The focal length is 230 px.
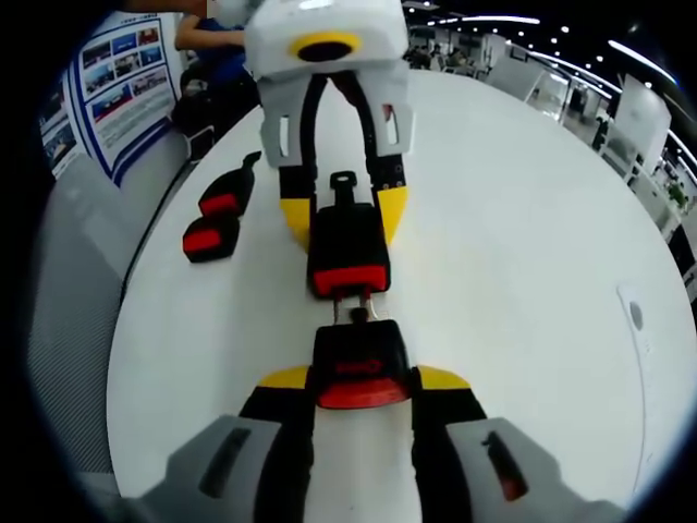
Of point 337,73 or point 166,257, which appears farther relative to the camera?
point 166,257

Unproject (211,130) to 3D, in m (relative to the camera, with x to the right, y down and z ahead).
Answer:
(-1.039, -0.972, 1.176)

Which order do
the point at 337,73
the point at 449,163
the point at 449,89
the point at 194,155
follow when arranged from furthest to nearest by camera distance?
the point at 194,155 > the point at 449,89 > the point at 449,163 > the point at 337,73

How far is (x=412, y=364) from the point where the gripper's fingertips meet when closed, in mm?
29

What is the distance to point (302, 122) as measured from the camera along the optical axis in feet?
0.395

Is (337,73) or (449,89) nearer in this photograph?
(337,73)

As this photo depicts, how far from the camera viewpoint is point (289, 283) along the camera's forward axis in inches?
6.50

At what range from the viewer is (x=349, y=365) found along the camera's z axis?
10.4cm

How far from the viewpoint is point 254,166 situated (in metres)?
0.279

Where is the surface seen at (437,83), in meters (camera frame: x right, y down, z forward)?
(0.315, -0.726, 0.654)

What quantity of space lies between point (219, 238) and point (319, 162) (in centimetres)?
16.0

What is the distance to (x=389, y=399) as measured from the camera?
3.93 inches

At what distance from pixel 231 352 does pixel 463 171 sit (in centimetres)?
30.2

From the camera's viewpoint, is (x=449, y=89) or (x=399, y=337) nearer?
(x=399, y=337)

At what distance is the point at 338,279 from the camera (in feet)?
0.454

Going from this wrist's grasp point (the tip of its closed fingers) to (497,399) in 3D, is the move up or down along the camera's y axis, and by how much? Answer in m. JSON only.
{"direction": "down", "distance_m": 0.022}

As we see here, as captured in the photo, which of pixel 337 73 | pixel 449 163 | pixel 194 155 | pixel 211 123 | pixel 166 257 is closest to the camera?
pixel 337 73

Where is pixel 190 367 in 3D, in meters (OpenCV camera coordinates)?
(-0.126, 0.076, 0.126)

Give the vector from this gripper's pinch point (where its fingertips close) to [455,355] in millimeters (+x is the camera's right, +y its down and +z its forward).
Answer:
(58, -6, 2)

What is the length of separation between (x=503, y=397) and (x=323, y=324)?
130 millimetres

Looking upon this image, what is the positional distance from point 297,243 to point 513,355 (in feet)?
0.615

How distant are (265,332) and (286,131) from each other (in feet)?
0.437

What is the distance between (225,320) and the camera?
0.489ft

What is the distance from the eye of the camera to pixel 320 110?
16.47 inches

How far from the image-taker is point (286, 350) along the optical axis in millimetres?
136

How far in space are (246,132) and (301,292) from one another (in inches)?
16.78

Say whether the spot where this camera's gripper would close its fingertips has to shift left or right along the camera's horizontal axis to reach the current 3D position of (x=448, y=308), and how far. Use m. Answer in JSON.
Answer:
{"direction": "right", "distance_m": 0.058}
